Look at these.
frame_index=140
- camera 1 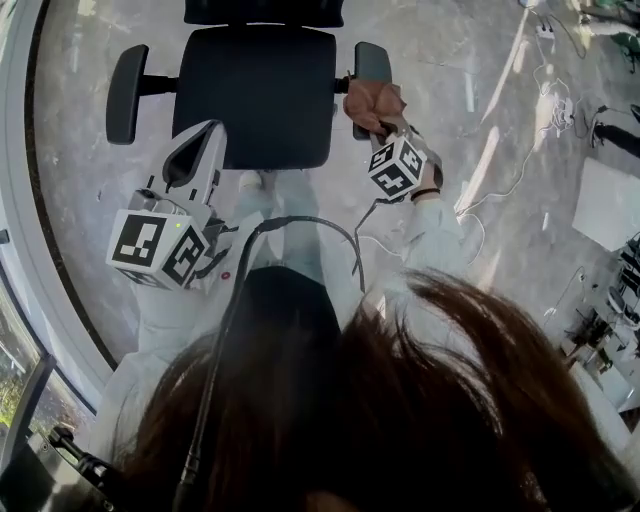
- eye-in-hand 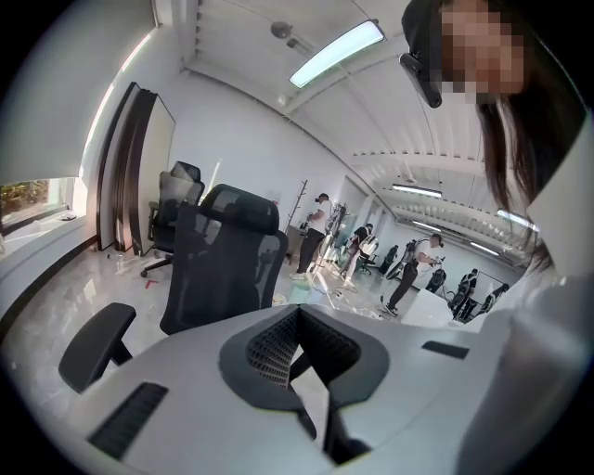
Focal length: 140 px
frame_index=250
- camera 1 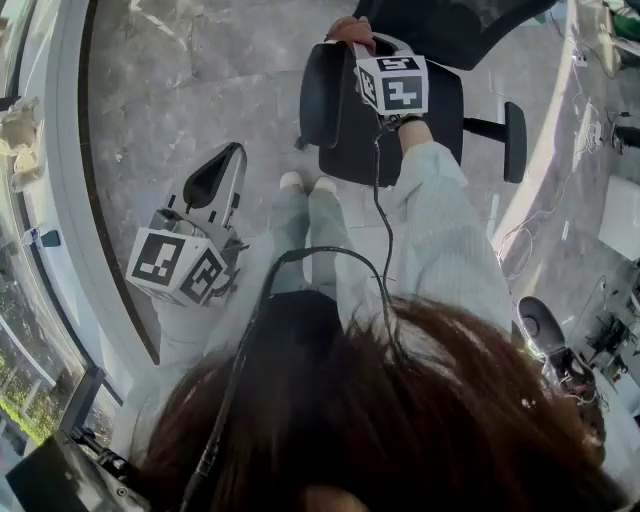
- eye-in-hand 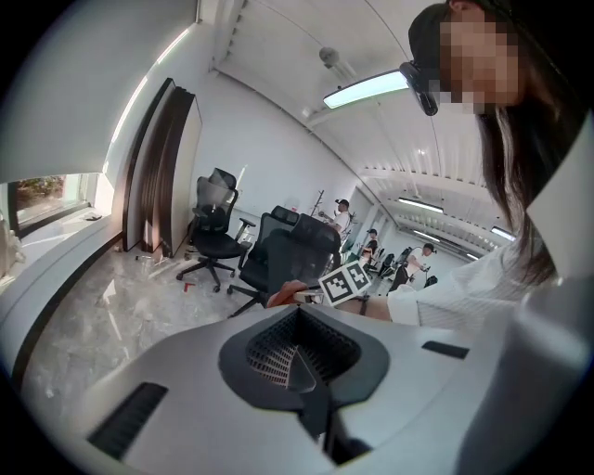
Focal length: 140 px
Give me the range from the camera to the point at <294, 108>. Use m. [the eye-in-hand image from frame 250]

2.05 m.

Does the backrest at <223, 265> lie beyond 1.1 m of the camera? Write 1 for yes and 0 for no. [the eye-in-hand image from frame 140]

0

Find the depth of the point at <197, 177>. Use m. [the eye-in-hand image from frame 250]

1.85 m.

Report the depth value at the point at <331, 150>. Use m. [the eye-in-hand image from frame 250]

2.90 m.

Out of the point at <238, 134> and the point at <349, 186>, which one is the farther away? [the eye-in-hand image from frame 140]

The point at <349, 186>.

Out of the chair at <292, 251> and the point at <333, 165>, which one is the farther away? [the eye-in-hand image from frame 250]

The point at <333, 165>.

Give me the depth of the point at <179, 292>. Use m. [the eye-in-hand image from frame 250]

0.99 m.

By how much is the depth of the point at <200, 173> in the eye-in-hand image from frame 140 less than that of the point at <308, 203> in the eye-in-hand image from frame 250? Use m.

1.70 m.

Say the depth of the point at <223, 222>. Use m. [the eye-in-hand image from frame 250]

1.59 m.

